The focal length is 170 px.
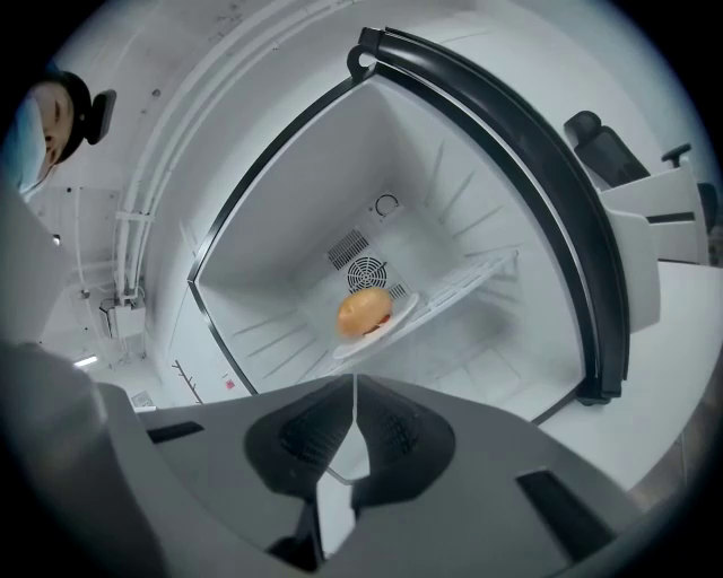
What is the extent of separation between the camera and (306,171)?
0.18m

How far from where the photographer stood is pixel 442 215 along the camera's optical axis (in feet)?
0.81

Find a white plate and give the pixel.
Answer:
(399, 318)

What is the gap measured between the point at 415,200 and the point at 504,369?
1.085 ft

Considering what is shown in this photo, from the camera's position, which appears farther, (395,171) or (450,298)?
(395,171)

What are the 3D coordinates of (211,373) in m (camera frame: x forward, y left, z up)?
(1.087, 1.212, -0.685)

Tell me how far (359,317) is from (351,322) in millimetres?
13

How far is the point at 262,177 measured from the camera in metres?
0.16

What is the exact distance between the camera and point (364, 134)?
173 mm

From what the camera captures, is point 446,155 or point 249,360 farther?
point 249,360

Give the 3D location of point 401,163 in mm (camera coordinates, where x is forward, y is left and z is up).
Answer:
(227, -69, 201)

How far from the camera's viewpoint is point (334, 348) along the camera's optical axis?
388mm

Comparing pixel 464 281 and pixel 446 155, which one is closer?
pixel 446 155

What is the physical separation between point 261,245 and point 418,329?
33.4 centimetres

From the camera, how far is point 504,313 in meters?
0.25

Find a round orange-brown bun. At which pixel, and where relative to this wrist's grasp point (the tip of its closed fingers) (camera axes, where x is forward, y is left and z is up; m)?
(364, 311), offset (0.122, -0.016, 0.026)

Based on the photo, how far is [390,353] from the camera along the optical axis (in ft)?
1.18

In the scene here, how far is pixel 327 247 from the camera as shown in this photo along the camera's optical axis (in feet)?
1.19

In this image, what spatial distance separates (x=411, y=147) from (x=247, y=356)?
0.36 metres
